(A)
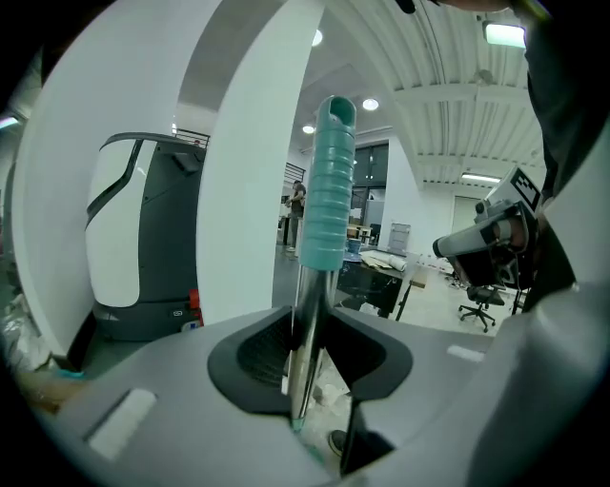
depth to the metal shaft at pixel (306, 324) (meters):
0.08
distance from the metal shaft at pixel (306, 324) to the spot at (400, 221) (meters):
5.60
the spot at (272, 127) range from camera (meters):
0.33
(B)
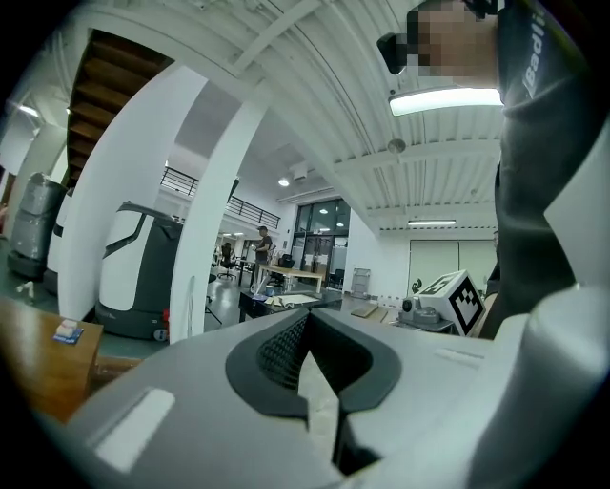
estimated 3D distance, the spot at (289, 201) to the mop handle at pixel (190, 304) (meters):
7.83
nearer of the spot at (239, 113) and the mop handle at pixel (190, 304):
mop handle at pixel (190, 304)
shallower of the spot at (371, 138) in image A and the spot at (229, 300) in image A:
spot at (229, 300) in image A
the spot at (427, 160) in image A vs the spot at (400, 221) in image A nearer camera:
spot at (427, 160) in image A
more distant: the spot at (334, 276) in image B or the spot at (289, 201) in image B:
spot at (289, 201) in image B
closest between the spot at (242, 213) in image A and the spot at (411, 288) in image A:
spot at (242, 213) in image A
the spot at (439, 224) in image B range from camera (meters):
2.61
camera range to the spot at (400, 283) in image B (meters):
4.39
